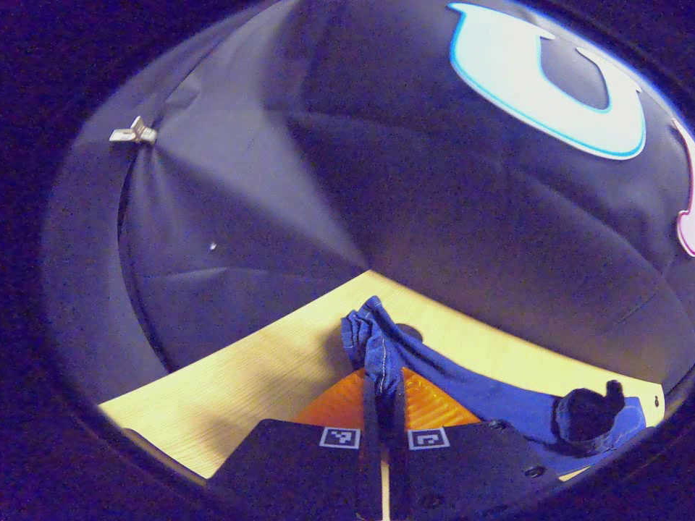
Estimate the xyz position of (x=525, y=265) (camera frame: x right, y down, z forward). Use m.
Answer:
(0.240, 0.008, 0.247)

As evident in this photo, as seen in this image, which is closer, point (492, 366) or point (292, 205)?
point (492, 366)

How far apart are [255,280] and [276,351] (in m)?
0.244

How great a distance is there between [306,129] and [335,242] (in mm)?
244

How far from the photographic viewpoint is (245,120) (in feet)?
1.048

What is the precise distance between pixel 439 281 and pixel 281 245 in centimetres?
29.3

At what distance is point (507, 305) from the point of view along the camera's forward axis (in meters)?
0.295

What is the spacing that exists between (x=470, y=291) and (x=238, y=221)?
422mm

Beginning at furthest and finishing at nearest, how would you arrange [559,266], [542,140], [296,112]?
[296,112]
[559,266]
[542,140]

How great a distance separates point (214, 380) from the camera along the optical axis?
16.7 cm

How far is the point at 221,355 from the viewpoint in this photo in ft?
0.654

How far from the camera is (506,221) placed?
0.237m

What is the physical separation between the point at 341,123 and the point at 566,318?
1.622 ft

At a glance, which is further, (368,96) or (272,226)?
(272,226)

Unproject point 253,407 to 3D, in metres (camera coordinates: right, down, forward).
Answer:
(-0.091, 0.144, 0.153)

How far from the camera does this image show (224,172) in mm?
343

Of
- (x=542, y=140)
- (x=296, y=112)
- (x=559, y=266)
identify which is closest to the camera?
(x=542, y=140)

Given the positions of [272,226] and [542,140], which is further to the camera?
[272,226]

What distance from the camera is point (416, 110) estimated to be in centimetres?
22.3

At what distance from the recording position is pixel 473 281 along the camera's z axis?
31.7 centimetres

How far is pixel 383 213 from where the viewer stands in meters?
0.350

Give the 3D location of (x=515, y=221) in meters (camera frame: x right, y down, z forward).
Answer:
(0.205, -0.058, 0.229)

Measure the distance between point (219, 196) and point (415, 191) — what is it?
330 millimetres
